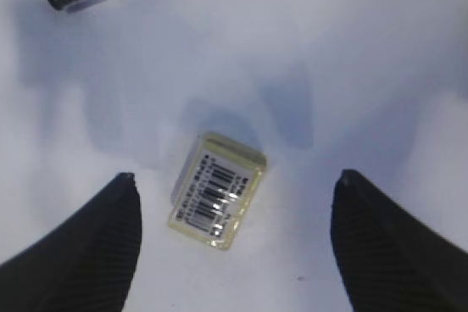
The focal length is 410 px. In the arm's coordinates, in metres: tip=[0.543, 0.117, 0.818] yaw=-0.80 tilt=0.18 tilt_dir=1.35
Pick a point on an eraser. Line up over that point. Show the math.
Eraser: at (216, 190)
Where the gripper would land: (235, 172)
Offset right in the image ~ -0.006 m
Offset up in the image ~ -0.006 m
Image right, in the arm's axes = (cos(yaw), sin(yaw)) = (cos(-0.80), sin(-0.80)) = (0.697, -0.717)
Image up, in the arm's axes = (-sin(yaw), cos(yaw)) = (0.717, 0.697)
Move = offset right * image right + offset up * image up = -0.006 * (0.697, -0.717) + (-0.006) * (0.717, 0.697) = (-0.008, 0.000) m
Target = tip + move = (0.543, 0.117) + (-0.008, 0.000) = (0.535, 0.117) m
Distance to move = sqrt((-0.008)**2 + 0.000**2) = 0.008 m
Lined up before the move (within 0.02 m)? 0.008 < 0.02, so yes
